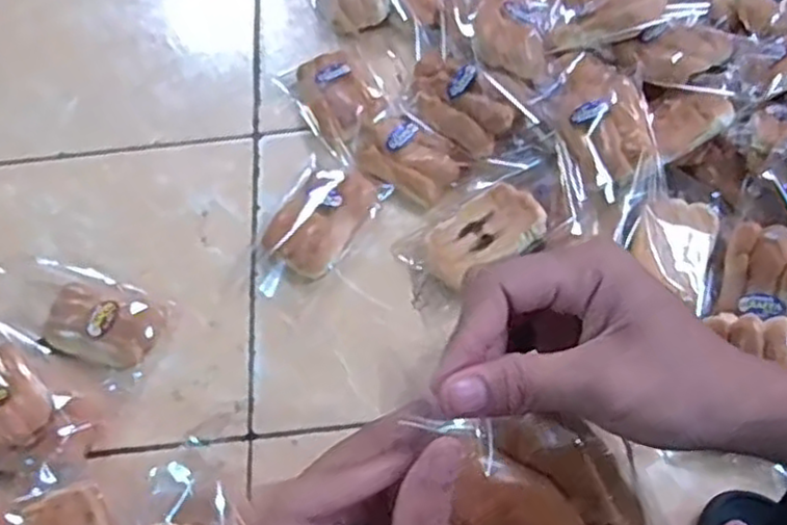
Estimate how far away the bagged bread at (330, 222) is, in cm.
87.3
